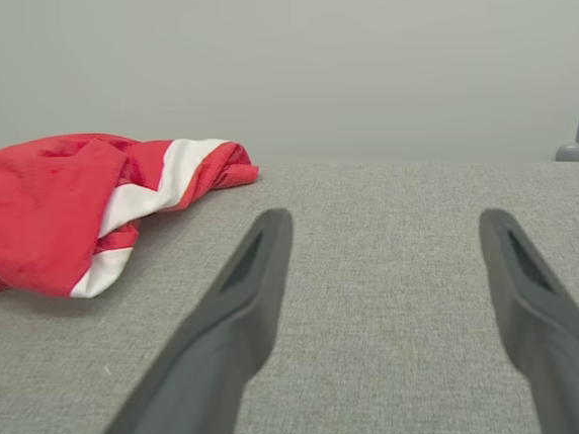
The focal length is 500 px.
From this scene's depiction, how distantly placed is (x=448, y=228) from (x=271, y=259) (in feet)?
0.79

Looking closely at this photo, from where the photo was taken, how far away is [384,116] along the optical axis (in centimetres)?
70.5

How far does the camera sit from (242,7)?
67.1 cm

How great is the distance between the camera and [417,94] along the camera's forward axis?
2.223 feet

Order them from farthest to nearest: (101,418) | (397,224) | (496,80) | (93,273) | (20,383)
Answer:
(496,80), (397,224), (93,273), (20,383), (101,418)

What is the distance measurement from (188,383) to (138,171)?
1.030ft

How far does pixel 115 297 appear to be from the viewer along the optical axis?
0.30 m

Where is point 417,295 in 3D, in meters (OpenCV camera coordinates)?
(0.069, 0.043, 0.255)

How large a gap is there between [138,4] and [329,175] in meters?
0.44

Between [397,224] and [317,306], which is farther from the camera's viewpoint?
[397,224]

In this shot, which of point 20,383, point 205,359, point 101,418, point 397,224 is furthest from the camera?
point 397,224

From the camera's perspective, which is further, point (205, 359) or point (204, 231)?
point (204, 231)

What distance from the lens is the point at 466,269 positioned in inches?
10.52

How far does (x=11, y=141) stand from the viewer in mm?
848

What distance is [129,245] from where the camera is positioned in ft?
1.01

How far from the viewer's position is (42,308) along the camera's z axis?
0.987 ft

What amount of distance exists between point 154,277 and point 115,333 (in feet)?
0.14

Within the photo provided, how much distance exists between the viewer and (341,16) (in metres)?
0.65

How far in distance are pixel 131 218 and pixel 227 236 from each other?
0.188 ft

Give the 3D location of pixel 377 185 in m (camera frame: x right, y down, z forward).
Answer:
(0.069, -0.025, 0.376)

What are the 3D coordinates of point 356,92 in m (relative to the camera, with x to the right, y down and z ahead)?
(0.097, -0.178, 0.696)

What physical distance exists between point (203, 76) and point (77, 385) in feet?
1.83

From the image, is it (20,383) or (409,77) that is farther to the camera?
(409,77)
